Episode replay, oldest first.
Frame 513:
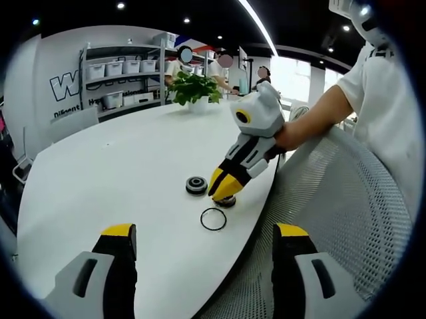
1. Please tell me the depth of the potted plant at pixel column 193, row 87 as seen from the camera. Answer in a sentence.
The camera sees the potted plant at pixel column 193, row 87 at a depth of 81.6cm.
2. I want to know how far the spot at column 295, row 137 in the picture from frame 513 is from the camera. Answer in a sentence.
The camera depth at the spot at column 295, row 137 in the picture from frame 513 is 23.0cm.
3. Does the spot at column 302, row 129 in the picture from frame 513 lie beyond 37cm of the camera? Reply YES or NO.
NO
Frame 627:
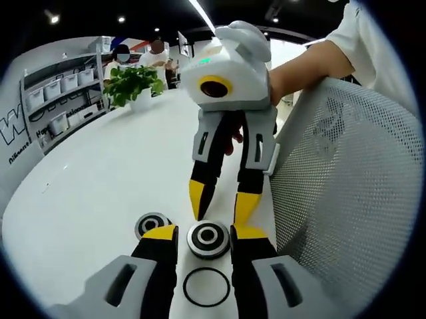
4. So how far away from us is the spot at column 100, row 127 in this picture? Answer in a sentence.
From where the picture was taken, the spot at column 100, row 127 is about 59.5cm away.
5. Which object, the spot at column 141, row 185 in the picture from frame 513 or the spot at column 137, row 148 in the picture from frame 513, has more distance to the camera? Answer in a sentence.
Measured from the camera, the farther of the spot at column 141, row 185 in the picture from frame 513 and the spot at column 137, row 148 in the picture from frame 513 is the spot at column 137, row 148 in the picture from frame 513.
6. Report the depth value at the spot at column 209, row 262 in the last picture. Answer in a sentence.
Along the camera's viewing axis, the spot at column 209, row 262 in the last picture is 11.5cm out.
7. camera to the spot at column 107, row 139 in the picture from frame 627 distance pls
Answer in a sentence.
The depth of the spot at column 107, row 139 in the picture from frame 627 is 41.2cm.
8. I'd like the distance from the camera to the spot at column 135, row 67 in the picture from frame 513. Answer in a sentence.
By my estimate, the spot at column 135, row 67 in the picture from frame 513 is 166.9cm from the camera.
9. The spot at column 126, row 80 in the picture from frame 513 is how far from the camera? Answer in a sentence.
The range from the camera to the spot at column 126, row 80 in the picture from frame 513 is 208.8cm.
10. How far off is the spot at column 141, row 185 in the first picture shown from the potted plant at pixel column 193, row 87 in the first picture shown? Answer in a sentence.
Between the potted plant at pixel column 193, row 87 in the first picture shown and the spot at column 141, row 185 in the first picture shown, the distance is 75.6cm.
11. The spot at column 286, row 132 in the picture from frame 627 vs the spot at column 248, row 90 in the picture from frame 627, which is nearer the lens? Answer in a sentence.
Comparing how far the spot at column 286, row 132 in the picture from frame 627 and the spot at column 248, row 90 in the picture from frame 627 are from the camera, the nearer is the spot at column 248, row 90 in the picture from frame 627.
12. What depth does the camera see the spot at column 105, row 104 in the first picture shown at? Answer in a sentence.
The spot at column 105, row 104 in the first picture shown lies at roughly 175.7cm from the camera.
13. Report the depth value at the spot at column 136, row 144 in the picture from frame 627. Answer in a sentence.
Seen from the camera, the spot at column 136, row 144 in the picture from frame 627 lies at a depth of 34.4cm.
